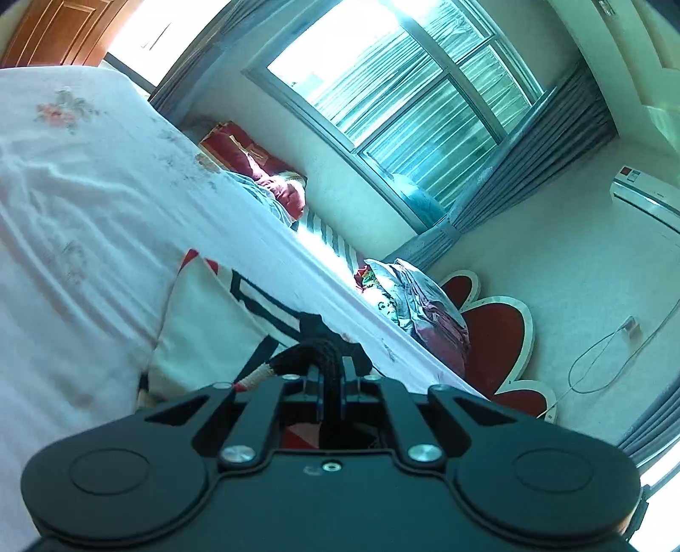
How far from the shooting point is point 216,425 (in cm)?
7.8

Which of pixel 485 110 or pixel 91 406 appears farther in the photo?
pixel 485 110

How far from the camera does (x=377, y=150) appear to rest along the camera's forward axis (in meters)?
1.905

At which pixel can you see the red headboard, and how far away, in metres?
[502, 339], 1.583 metres

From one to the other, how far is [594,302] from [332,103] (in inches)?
76.79

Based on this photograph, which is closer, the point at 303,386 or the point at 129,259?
the point at 303,386

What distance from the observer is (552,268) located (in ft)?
5.330

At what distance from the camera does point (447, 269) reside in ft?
7.295

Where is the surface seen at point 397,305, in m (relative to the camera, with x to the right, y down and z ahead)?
(0.290, 0.074, 1.406)

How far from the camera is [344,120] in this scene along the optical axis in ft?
5.965

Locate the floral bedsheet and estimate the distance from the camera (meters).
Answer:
[85, 221], 0.245 meters

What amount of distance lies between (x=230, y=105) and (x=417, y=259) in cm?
156.5

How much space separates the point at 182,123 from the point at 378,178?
1262 mm

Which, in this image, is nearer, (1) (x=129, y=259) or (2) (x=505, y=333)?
(1) (x=129, y=259)

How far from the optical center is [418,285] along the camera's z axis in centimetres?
147.5

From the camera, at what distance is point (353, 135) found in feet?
6.097

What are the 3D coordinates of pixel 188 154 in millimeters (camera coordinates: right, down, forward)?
(-265, -246, 503)

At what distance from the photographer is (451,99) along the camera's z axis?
1702mm

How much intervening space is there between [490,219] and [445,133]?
2.254 feet
